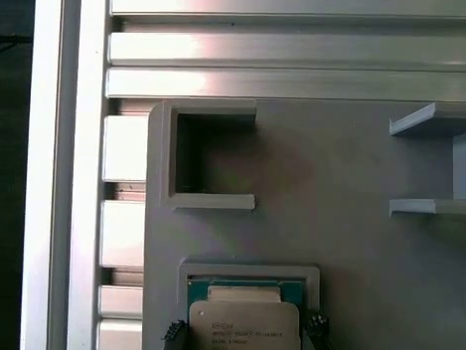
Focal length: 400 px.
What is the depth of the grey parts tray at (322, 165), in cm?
17.5
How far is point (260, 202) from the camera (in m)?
0.174
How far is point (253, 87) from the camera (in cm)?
18.2
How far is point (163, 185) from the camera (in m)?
0.137
